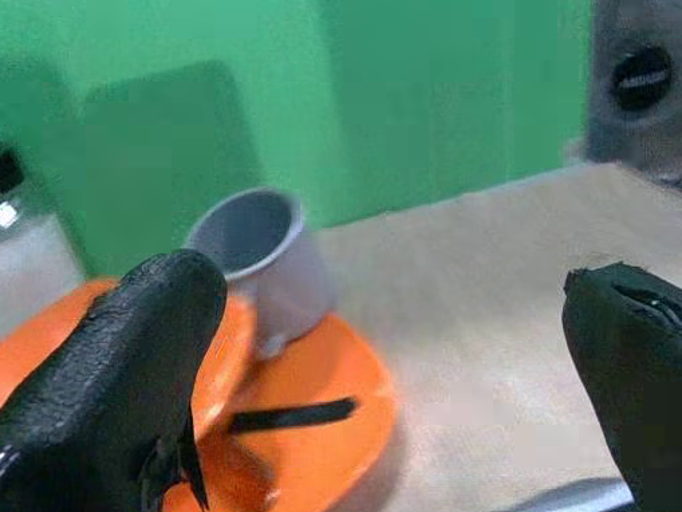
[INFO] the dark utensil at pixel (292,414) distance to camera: 33.6 centimetres
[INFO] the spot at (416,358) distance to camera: 36.4 centimetres
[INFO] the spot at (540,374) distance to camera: 32.8 centimetres
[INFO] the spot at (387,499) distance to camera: 28.2 centimetres
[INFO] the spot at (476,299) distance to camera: 40.4 centimetres
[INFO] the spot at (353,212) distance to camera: 54.2 centimetres
